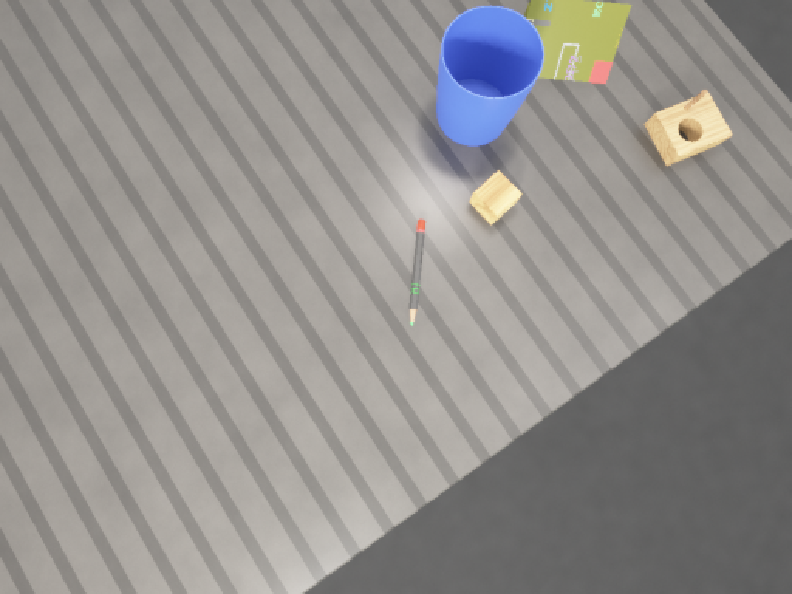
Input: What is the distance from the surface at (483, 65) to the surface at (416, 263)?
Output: 21.7 centimetres
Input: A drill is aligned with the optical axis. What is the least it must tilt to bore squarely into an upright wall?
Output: 81°
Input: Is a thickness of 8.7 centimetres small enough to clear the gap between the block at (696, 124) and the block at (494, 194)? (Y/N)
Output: Y
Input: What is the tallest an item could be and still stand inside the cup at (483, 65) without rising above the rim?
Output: 9.2 centimetres
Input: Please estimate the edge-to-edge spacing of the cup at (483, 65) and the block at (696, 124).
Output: 14.4 centimetres
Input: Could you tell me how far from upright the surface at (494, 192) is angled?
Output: 90°
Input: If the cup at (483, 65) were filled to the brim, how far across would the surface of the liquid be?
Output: 8.6 centimetres
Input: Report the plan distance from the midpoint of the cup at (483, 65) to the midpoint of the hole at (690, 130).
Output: 22.0 centimetres
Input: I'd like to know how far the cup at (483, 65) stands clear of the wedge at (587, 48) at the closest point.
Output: 2.6 centimetres
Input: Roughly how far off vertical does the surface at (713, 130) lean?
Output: 89°
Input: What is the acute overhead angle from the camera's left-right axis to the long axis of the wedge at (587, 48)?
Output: 4°
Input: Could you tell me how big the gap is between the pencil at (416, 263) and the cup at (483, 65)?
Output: 9.3 centimetres
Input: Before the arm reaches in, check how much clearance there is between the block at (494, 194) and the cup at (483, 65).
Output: 3.8 centimetres
